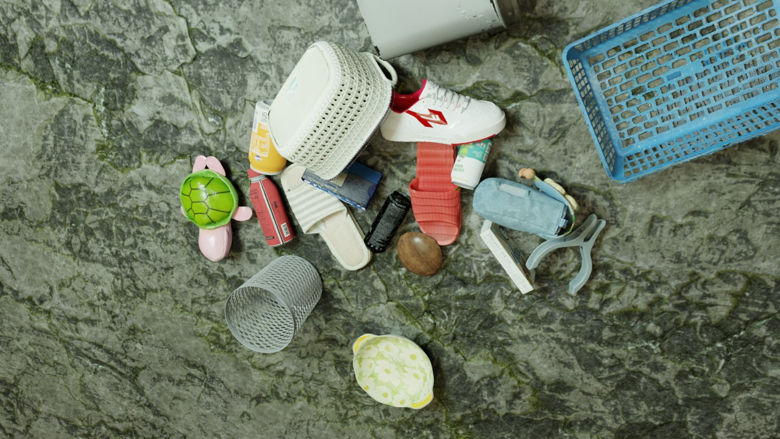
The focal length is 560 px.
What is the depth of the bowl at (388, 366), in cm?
128.4
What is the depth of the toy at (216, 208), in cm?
125.7
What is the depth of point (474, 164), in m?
1.032
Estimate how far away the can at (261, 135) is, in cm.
115.9
